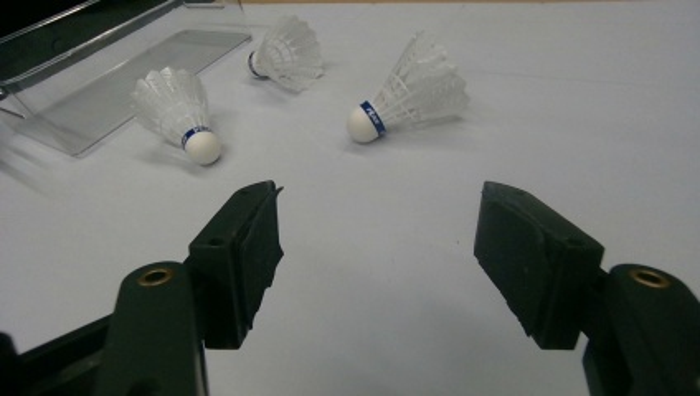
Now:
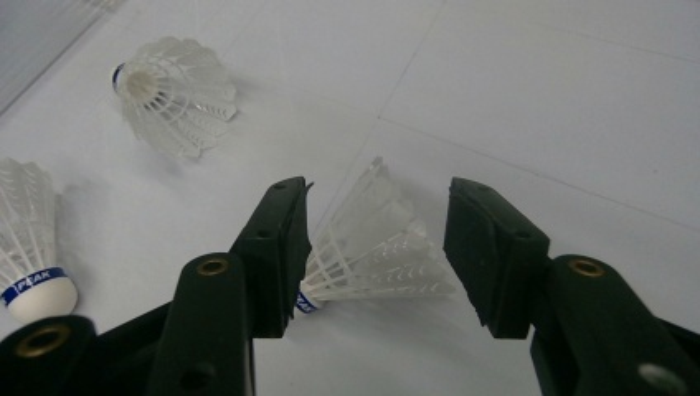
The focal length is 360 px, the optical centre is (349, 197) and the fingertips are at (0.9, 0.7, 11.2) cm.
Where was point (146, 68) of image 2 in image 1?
[269, 51]
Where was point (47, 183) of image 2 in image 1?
[202, 86]
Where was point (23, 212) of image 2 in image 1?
[191, 96]
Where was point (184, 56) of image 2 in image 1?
[295, 39]
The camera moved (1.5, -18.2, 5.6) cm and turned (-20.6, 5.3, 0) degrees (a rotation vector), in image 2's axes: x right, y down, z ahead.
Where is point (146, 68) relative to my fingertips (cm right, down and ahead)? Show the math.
Match in image 1: (269, 51)
Lens distortion: small
Without the rotation = (269, 51) rotated by (20.6, -5.3, 0) degrees = (206, -143)
Parallax in y = -143 - 68 = -211 px
Pixels from centre = -143 - 197 = -340 px
Depth = (focal length · move down - pixels from centre · move ahead) / parallax = (360 · (-18.2) - (-340) · 5.6) / (-211) = (-6552 - (-1904)) / (-211) = -4648 / (-211) = 22.0 cm
Right of the camera ≈ -12.5 cm
Down from the camera ≈ -8.0 cm
From the fingertips = (right, down, depth) - fingertips = (-12.5, -8.0, 22.0) - (0.9, 0.7, 11.2) = (-13.4, -8.7, 10.8) cm
Would the fingertips close on that exact spot? no
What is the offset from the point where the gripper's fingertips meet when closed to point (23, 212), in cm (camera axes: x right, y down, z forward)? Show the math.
Match in image 1: (191, 96)
Lens distortion: small
Without the rotation = (191, 96) rotated by (20.6, -5.3, 0) degrees = (112, -78)
Parallax in y = -78 - 212 = -290 px
Pixels from centre = -78 - 197 = -275 px
Depth = (focal length · move down - pixels from centre · move ahead) / parallax = (360 · (-18.2) - (-275) · 5.6) / (-290) = (-6552 - (-1540)) / (-290) = -5012 / (-290) = 17.3 cm
Right of the camera = (x - centre x) · depth / focal length = (23 - 349) · 17.3 / 360 = -15.7 cm
Down from the camera = (y - centre y) · depth / focal length = (212 - 197) · 17.3 / 360 = 0.7 cm
From the fingertips = (right, down, depth) - fingertips = (-15.7, 0.7, 17.3) - (0.9, 0.7, 11.2) = (-16.6, 0.0, 6.1) cm
Would the fingertips close on that exact spot? no
